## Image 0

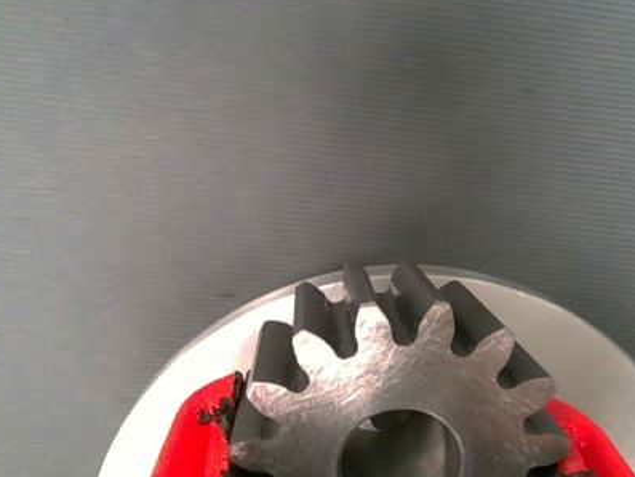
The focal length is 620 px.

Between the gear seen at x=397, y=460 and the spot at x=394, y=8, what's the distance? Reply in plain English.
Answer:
I'd say 81mm.
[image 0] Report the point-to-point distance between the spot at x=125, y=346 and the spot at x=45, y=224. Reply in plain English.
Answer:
Approximately 29mm.
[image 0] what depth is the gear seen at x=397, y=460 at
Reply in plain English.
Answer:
It's 80mm away.
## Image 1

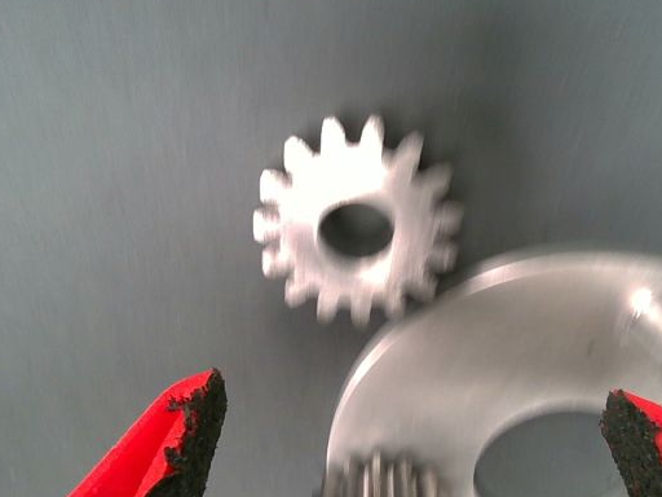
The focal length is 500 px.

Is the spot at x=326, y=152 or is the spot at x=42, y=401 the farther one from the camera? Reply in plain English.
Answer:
It's the spot at x=42, y=401.
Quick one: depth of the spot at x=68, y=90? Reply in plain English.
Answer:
Close to 118mm.
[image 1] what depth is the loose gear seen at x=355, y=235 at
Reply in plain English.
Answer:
About 113mm from the camera.
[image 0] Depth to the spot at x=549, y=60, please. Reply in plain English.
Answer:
I'd estimate 120mm.
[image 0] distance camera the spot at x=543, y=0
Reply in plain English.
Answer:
Roughly 118mm.
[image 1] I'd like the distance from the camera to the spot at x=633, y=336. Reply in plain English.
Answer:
I'd say 120mm.
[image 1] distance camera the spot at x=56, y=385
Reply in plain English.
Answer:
147mm, roughly.
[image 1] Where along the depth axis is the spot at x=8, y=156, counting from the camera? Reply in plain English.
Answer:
That's 124mm.
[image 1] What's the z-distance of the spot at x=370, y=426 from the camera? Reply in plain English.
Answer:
137mm from the camera.
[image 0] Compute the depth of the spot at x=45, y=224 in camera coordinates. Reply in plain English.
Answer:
About 123mm from the camera.
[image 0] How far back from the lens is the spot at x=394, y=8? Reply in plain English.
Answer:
The camera is 117mm from the spot at x=394, y=8.
